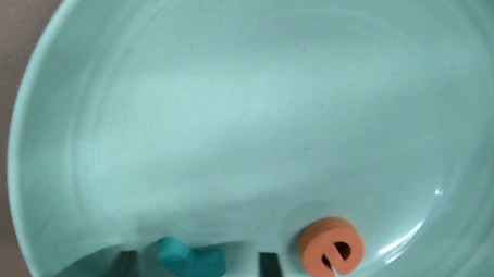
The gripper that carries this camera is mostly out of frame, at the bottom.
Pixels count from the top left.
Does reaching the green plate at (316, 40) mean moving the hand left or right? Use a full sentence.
In this image, the green plate at (316, 40) sits on the gripper's right.
